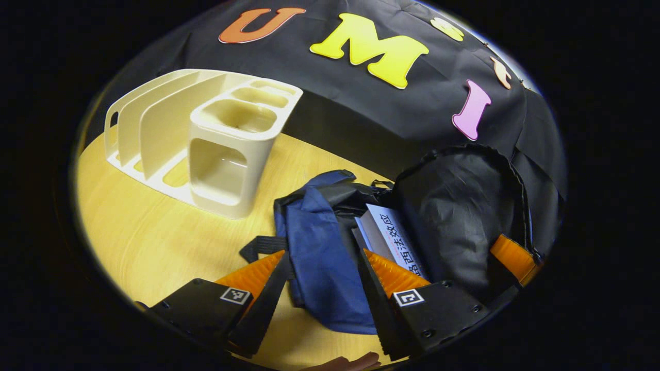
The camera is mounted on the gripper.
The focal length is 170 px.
Q1. Give me the range from the camera to the surface at (331, 117). I need it in centimeters. Digits only.
A1. 46.3

Q2. Give me the range from the camera to the surface at (388, 128). I need it in centimeters. Digits only.
A2. 47.4

Q3. Give me the range from the camera to the surface at (214, 214). I need it in centimeters. Digits only.
A3. 17.6

Q4. Give me the range from the camera to the surface at (313, 195). I need it in centimeters. Digits only.
A4. 24.7

